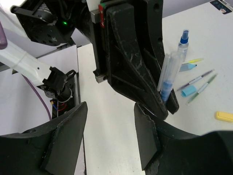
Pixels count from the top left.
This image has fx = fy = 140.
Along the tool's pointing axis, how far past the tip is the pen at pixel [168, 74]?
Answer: 0.9 cm or so.
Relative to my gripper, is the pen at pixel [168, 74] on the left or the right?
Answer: Confirmed: right.
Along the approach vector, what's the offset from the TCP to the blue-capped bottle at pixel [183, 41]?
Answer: Still 31.9 cm.
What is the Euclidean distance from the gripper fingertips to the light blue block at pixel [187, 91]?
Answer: My estimate: 37.7 cm.
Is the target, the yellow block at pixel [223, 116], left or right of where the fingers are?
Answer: Right, that's it.
